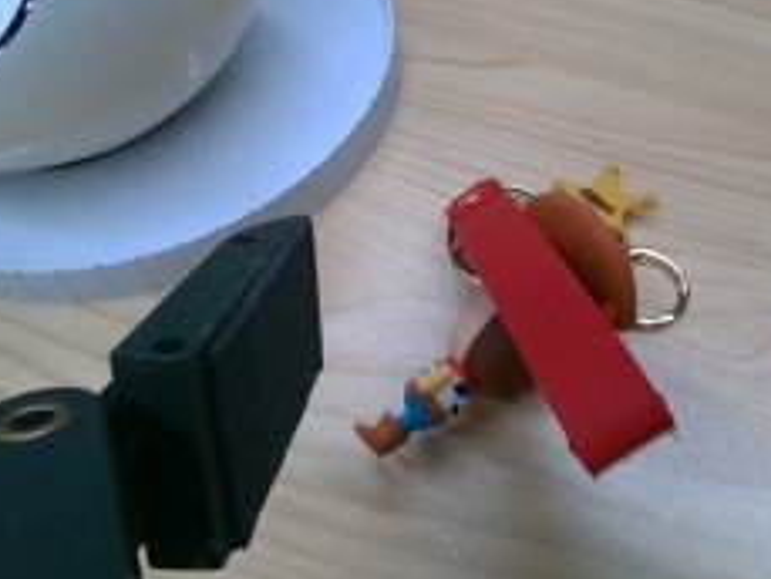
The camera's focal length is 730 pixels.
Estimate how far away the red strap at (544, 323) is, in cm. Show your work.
True size ≈ 1.5 cm
Edges: (517, 341), (588, 297)
Size in pixels = √((588 − 517)² + (341 − 297)²) = 84 px
Distance = focal length × true size ÷ size in pixels = 730 × 1.5 ÷ 84 = 13.0 cm
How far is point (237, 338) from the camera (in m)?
0.077
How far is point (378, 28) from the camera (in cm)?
23.7
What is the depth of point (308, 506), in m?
0.164
